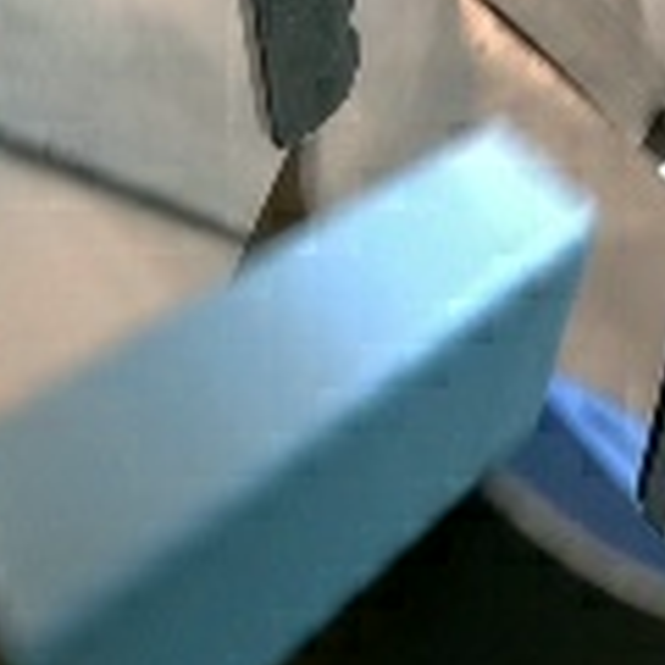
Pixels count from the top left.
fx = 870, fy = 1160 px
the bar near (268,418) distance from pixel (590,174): 54 centimetres
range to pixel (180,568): 10 centimetres
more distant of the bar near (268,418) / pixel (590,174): pixel (590,174)
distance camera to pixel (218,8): 42 centimetres
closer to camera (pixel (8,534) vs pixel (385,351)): pixel (8,534)
